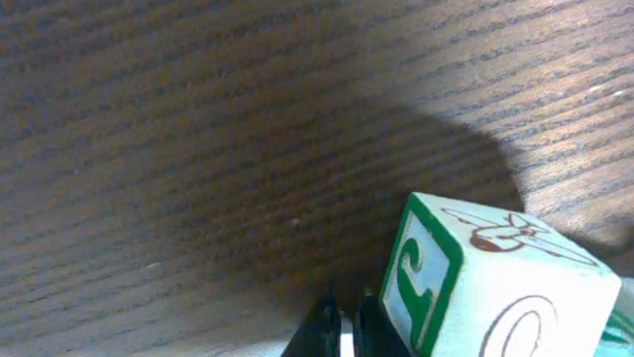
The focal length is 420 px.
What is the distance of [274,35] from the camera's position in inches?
3.14

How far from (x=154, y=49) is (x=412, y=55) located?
5.0cm

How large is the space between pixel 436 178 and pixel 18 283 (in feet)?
0.29

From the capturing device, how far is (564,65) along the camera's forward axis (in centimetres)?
8.7

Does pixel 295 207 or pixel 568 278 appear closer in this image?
pixel 568 278

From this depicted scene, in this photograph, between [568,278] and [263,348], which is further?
[263,348]

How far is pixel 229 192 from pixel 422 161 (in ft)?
0.14

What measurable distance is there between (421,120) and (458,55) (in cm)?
1.5

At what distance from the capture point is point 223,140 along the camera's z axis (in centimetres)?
8.5

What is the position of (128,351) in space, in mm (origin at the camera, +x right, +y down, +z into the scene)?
(-41, 38, 95)

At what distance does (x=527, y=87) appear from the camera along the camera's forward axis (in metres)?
0.09

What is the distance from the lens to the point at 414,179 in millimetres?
91

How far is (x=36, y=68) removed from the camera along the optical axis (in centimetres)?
7.8

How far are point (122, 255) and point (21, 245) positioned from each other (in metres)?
0.02

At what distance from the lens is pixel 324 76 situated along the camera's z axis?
8.3 centimetres

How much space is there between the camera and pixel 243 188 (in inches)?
3.45

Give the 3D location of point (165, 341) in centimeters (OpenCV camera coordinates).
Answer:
(-3.3, 3.6, 9.6)

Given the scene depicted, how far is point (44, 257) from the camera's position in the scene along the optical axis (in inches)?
3.46

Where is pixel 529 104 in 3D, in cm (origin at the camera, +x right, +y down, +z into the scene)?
(4.7, -1.6, 8.8)

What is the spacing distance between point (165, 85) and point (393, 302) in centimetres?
6.4

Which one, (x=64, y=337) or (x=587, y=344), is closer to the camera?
(x=587, y=344)
